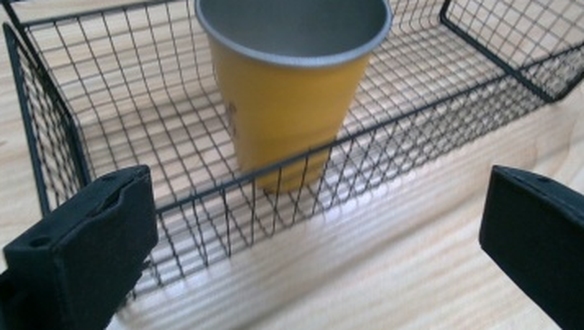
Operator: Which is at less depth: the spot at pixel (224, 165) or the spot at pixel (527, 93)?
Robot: spot at pixel (224, 165)
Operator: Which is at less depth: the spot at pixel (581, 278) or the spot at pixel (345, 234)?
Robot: spot at pixel (581, 278)
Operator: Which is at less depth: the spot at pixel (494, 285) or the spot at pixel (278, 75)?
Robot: spot at pixel (278, 75)
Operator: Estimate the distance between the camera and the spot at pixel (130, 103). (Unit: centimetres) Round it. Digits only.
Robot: 26
